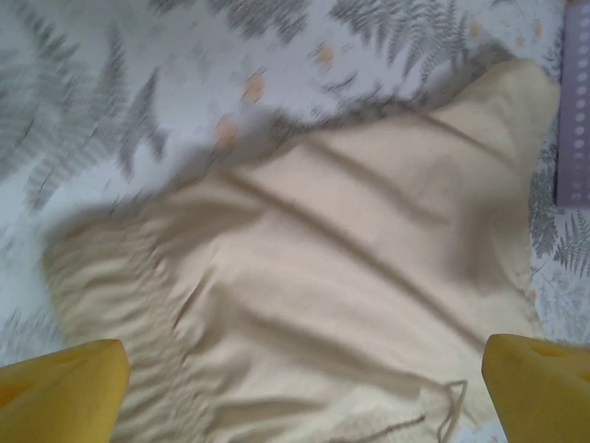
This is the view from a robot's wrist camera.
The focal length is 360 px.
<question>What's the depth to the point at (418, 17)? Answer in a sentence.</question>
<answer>I'd say 29.5 cm.</answer>
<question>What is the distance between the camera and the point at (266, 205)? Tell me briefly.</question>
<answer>20.1 cm from the camera.</answer>
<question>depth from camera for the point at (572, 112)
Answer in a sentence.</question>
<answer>That's 40.5 cm.</answer>
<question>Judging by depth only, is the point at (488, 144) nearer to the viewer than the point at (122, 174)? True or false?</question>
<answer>False</answer>
